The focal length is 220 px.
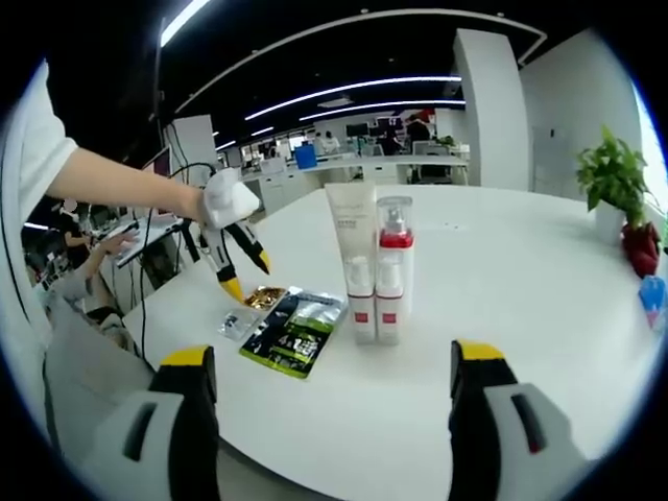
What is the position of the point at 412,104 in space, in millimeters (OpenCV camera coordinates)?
(2082, -3738, 4492)

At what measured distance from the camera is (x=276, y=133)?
4.929 m

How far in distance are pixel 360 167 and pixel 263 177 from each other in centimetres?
139.2

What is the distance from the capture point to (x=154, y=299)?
417 millimetres

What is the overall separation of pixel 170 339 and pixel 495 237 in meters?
0.734

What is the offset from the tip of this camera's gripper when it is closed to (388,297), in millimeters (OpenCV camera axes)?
(46, -6, 86)

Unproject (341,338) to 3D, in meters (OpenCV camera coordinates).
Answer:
(0.013, 0.118, 0.272)

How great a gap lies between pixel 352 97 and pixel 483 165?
407.1 centimetres

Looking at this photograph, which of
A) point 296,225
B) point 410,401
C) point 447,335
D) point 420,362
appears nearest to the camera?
point 410,401

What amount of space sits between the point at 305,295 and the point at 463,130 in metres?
6.254

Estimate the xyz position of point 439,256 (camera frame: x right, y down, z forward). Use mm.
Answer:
(219, 14, 409)

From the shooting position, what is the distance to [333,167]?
256.7 cm

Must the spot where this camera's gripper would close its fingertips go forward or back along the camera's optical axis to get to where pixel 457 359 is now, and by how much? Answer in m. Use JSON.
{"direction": "back", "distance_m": 0.049}

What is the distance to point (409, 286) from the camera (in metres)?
0.247

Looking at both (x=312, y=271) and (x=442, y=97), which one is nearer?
(x=312, y=271)

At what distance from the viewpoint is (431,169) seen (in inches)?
107.89

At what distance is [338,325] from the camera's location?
0.295 meters

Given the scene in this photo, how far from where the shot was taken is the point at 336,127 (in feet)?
16.177

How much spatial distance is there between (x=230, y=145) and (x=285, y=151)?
1.637 m

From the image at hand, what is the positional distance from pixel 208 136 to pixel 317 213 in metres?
4.448

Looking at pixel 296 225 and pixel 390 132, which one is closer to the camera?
pixel 296 225

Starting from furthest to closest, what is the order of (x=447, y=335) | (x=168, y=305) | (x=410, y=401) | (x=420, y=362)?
(x=168, y=305)
(x=447, y=335)
(x=420, y=362)
(x=410, y=401)

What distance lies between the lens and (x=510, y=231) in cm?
44.6

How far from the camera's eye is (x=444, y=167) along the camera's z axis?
260.6 centimetres

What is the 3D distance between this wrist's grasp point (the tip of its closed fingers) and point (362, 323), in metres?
0.114

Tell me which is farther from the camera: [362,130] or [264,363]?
[362,130]

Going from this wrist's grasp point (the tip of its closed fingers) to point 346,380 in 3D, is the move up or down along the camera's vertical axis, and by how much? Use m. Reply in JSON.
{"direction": "down", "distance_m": 0.090}
